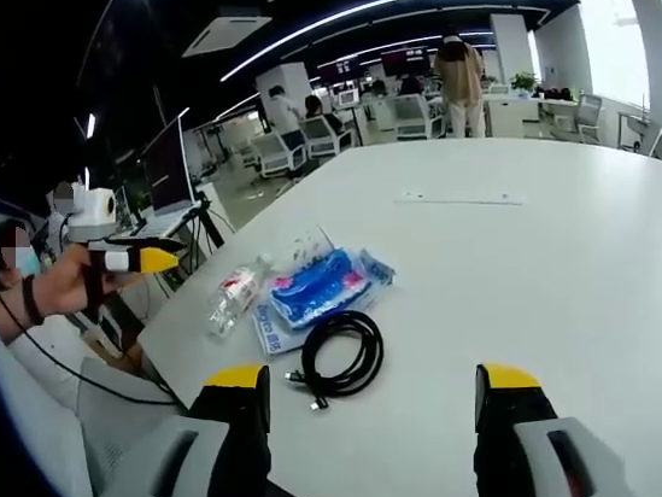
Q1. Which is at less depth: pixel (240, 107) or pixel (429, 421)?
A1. pixel (429, 421)

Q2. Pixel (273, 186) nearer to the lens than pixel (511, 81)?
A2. Nope.

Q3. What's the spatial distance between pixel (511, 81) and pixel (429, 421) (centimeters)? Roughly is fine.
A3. 388

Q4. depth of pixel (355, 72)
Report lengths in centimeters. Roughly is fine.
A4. 296

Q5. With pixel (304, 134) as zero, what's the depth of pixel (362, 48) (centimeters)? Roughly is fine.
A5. 137

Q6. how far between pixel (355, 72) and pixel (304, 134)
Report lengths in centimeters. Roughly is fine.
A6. 122

